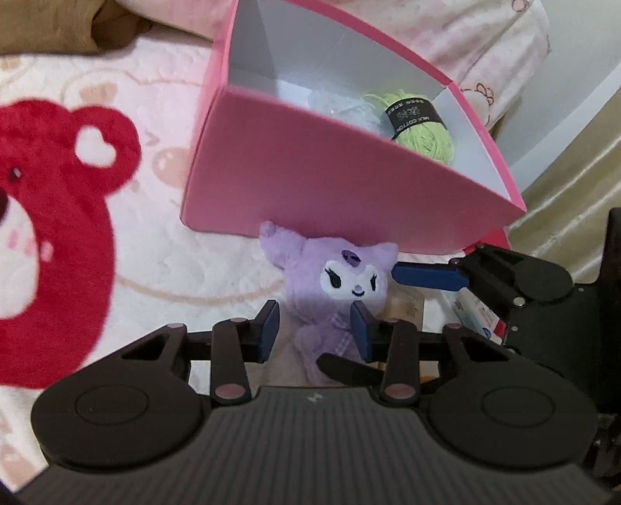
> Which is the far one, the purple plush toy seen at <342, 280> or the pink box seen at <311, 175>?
The purple plush toy.
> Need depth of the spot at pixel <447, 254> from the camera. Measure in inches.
Approx. 11.6 inches.
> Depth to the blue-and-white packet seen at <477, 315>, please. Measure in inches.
Approx. 10.2 inches.
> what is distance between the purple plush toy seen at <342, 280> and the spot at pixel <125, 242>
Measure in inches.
Approx. 5.3 inches.
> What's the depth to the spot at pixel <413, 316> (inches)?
Approx. 8.1 inches.
